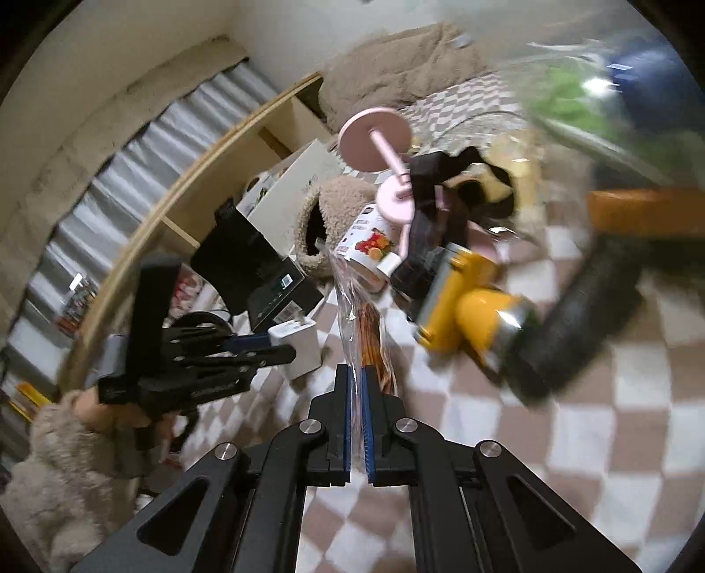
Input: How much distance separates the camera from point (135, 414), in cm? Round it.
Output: 17 centimeters
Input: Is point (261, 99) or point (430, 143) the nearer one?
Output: Point (430, 143)
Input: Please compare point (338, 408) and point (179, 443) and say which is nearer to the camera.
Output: Point (338, 408)
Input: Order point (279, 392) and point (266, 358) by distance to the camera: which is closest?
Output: Point (266, 358)
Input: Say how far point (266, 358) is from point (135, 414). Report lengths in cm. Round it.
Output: 14 centimeters
